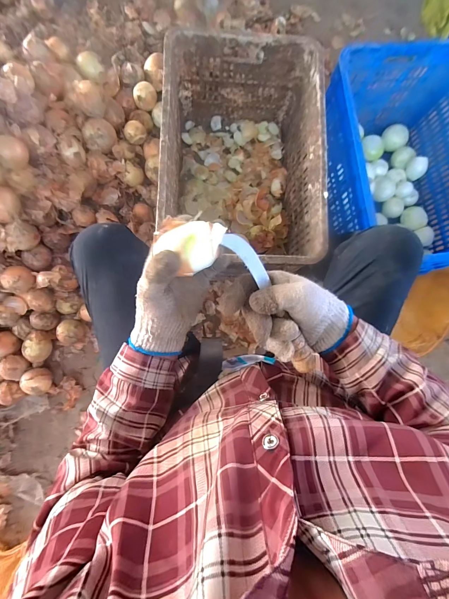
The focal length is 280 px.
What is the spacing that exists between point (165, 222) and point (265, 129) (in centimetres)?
75.4

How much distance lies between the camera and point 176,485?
208 mm

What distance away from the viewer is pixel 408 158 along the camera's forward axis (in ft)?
2.993

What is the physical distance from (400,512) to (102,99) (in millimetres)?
925

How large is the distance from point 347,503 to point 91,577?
15.6 cm

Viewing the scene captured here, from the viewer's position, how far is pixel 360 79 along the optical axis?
76.6 cm

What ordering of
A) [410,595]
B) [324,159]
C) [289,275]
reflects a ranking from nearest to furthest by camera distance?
[410,595] → [289,275] → [324,159]

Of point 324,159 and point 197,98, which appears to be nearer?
point 324,159

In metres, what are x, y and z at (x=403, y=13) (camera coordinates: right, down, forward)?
(0.707, -1.127, 1.096)

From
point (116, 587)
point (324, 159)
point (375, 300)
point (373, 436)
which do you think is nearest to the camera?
point (116, 587)

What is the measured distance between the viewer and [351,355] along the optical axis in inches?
11.98

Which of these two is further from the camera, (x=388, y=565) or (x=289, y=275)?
(x=289, y=275)

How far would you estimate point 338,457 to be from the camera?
20.4cm

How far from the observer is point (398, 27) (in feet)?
3.534

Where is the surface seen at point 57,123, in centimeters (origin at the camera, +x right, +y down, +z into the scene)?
(-40.9, -43.1, 68.3)

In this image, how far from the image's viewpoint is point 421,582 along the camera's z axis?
113mm

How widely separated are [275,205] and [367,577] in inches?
32.94

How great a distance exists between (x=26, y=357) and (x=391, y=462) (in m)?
0.840

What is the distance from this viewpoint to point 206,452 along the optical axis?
0.223 m

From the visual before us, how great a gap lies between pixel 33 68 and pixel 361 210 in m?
0.850

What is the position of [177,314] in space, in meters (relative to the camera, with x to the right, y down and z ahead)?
(-0.052, 0.016, 0.309)

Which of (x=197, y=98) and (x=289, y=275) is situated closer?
(x=289, y=275)

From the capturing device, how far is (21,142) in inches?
25.23
